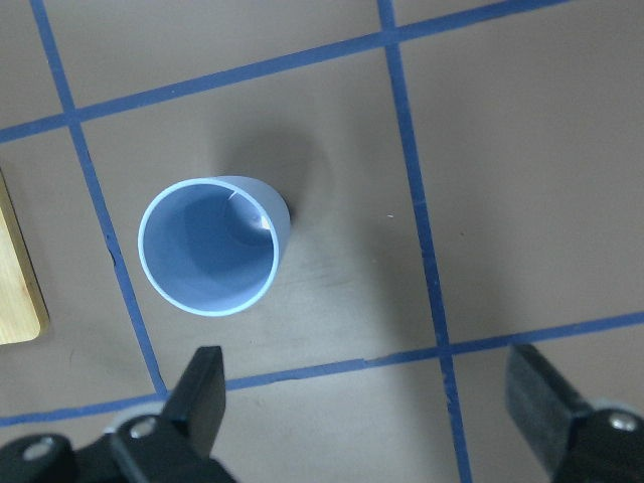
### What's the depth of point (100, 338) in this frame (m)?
0.357 m

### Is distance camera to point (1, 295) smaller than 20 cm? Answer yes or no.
No

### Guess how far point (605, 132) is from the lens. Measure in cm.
30.6 cm

